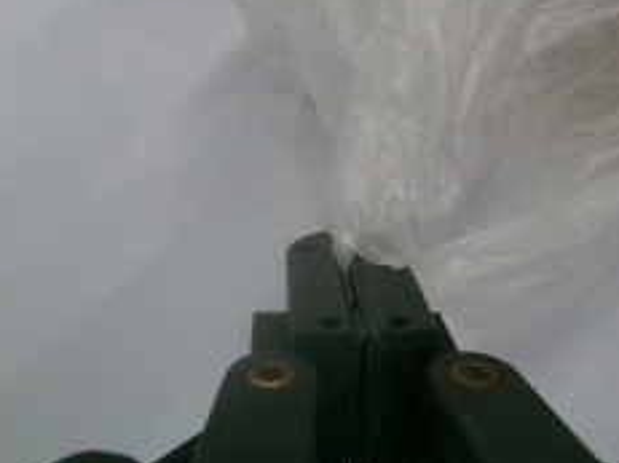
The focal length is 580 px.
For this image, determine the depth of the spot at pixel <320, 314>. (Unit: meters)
0.085 m.
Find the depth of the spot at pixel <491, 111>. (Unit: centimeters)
14.6 cm.
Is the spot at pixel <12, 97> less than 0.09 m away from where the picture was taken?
No.
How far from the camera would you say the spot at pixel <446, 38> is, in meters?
0.135 m.
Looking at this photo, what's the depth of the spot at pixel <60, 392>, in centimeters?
15.1 cm.
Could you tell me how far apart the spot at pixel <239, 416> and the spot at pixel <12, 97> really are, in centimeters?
18.0 cm.
